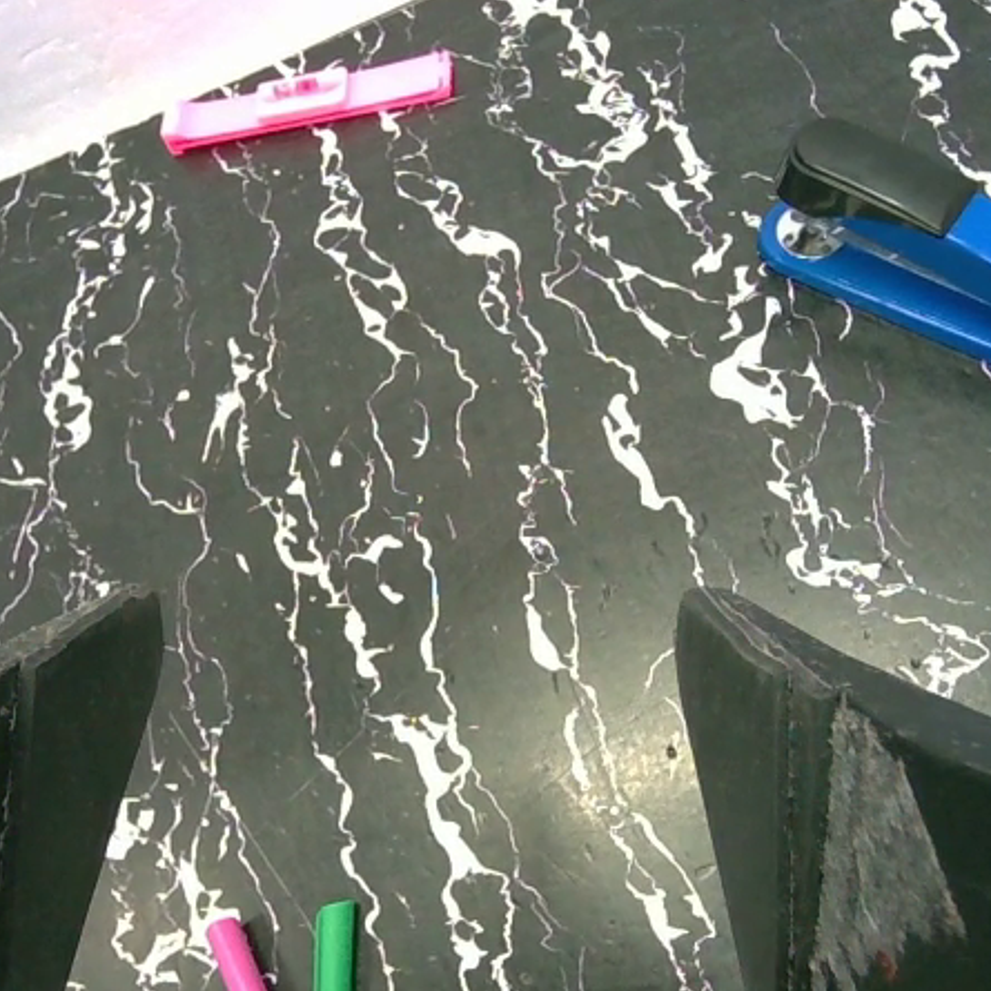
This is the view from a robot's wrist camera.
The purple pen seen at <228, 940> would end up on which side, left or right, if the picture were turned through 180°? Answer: right
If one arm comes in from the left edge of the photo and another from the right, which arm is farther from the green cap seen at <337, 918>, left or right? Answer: right
